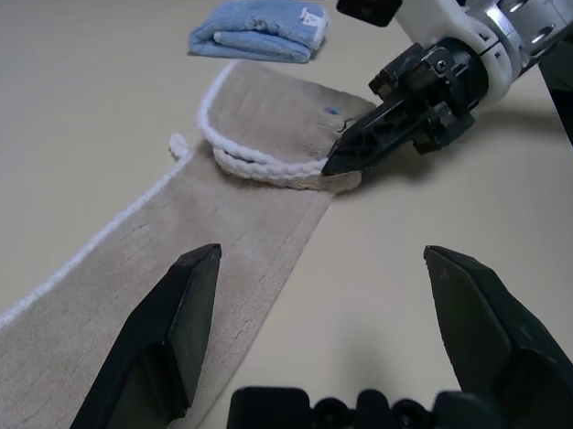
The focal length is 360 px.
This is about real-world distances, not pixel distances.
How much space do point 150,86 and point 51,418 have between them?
0.36m

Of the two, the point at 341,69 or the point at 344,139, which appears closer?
the point at 344,139

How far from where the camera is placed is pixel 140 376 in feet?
0.23

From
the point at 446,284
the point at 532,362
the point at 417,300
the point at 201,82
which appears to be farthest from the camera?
the point at 201,82

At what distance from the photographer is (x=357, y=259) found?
22.5cm

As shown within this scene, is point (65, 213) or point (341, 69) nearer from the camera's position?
point (65, 213)

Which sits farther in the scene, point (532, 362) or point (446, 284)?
point (446, 284)

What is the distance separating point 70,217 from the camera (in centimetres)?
25.6

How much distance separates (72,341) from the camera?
17.9cm

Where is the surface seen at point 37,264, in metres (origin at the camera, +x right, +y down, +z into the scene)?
(-0.156, 0.032, 0.224)

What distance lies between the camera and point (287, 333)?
0.620ft

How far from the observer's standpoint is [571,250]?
0.746 feet

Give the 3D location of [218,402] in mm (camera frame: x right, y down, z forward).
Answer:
(-31, 87, 164)

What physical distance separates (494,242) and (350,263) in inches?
3.85

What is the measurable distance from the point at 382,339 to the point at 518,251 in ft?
0.38

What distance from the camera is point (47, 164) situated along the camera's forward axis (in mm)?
307

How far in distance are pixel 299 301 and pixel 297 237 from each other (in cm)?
4.8

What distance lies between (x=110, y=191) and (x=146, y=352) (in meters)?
0.23

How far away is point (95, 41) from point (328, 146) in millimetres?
458

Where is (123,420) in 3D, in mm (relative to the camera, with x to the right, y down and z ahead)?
(-29, 36, 62)

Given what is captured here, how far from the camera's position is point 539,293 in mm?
204

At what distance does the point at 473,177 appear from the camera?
0.28 m

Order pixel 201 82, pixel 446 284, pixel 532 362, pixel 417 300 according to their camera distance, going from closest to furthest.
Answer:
pixel 532 362
pixel 446 284
pixel 417 300
pixel 201 82
